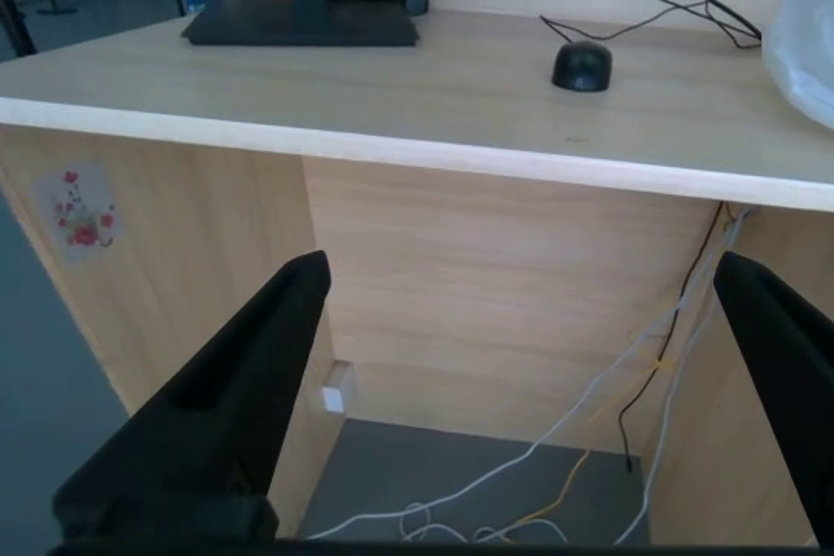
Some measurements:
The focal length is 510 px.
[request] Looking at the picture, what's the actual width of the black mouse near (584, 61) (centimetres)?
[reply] 4.7 cm
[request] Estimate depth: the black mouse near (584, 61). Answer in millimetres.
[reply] 421 mm
